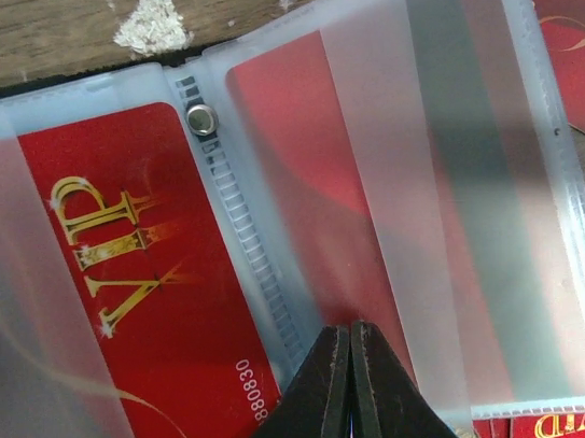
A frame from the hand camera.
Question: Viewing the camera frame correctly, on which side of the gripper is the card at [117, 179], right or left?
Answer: left

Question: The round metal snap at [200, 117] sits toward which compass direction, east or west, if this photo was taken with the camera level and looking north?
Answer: west

